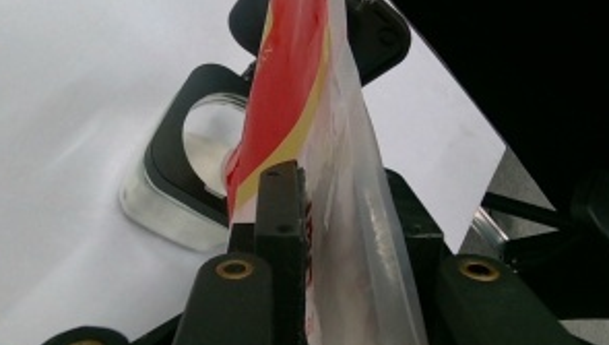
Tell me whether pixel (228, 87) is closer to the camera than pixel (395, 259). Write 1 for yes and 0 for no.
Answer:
0
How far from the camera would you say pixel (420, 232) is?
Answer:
0.081m
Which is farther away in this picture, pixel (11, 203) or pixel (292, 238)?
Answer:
Pixel (11, 203)
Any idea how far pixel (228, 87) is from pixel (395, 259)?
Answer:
0.175m
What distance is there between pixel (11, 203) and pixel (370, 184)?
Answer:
0.224m
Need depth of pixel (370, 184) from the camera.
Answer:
0.084m
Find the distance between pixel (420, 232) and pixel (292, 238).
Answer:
0.023m
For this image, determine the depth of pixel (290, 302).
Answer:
0.085m
